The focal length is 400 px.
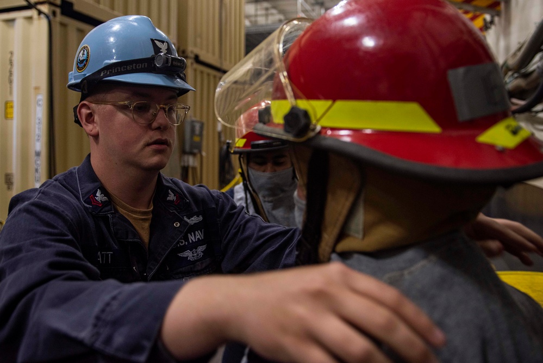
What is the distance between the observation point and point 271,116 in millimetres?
1007

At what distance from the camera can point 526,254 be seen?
4.16ft

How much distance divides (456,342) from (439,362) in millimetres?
48

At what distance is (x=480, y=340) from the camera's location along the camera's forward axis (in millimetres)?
700

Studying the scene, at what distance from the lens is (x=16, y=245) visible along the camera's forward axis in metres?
1.12

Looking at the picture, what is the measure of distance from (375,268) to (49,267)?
0.77 metres

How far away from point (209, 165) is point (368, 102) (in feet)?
15.4

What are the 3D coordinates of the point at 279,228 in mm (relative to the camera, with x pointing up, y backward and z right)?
(-207, -1767, 33)

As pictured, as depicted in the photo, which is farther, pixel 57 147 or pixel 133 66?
pixel 57 147

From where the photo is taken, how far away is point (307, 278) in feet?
2.13

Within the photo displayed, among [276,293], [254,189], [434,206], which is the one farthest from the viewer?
[254,189]

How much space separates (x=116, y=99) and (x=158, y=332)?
1.33 m

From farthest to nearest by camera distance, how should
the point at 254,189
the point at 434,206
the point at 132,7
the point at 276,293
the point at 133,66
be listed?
the point at 132,7
the point at 254,189
the point at 133,66
the point at 434,206
the point at 276,293

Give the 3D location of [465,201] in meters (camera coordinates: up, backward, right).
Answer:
(-0.04, -0.79, 0.38)

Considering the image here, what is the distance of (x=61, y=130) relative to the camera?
3066 millimetres

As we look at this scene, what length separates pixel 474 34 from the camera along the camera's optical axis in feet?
2.82

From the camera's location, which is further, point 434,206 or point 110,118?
point 110,118

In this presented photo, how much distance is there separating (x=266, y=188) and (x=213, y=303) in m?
2.13

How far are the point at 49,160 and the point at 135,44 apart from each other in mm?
1610

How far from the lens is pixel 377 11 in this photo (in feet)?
2.82

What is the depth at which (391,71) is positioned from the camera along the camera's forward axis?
81cm

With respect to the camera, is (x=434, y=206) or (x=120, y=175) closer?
(x=434, y=206)

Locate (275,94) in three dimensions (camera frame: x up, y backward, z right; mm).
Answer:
(217, -1013, 10)
